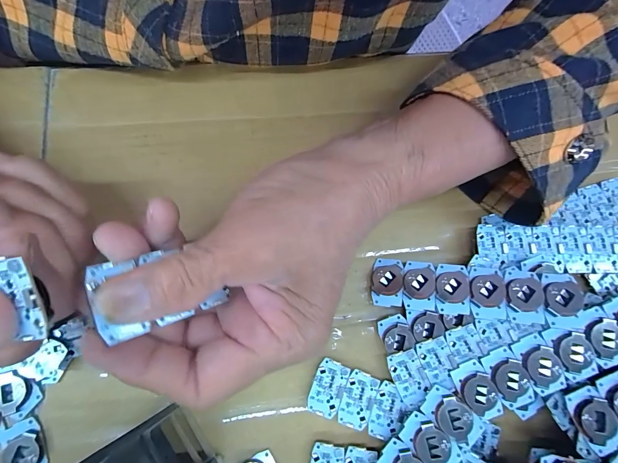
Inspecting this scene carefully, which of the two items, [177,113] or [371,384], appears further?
[177,113]

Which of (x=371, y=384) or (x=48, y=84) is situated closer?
(x=371, y=384)

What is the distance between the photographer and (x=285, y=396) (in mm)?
174

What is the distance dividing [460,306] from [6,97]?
31.5cm

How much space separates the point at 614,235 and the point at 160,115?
0.30 meters

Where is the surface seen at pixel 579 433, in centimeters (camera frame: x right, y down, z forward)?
(13.7, 10.3, 15.7)

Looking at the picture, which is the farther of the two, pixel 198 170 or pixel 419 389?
pixel 198 170

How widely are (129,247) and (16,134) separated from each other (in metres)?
0.15

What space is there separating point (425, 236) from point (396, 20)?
0.13m

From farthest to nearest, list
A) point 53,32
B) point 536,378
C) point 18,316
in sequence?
point 53,32
point 536,378
point 18,316

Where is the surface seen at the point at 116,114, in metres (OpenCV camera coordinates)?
(-0.127, -0.077, 0.201)

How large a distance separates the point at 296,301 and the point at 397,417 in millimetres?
109

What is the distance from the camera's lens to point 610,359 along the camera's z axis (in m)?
0.16

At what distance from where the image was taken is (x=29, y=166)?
0.13 m

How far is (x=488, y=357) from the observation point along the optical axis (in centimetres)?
17.0

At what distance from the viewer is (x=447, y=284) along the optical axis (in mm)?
177

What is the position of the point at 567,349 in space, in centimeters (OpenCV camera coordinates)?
(13.7, 6.3, 16.5)

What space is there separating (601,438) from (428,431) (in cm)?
8.2

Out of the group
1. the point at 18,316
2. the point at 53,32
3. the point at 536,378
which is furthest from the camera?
the point at 53,32

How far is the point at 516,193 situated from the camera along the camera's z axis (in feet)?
0.67

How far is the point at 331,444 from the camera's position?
0.17m

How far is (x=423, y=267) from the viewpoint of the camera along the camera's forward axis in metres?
0.19

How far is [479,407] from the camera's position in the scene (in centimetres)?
16.2
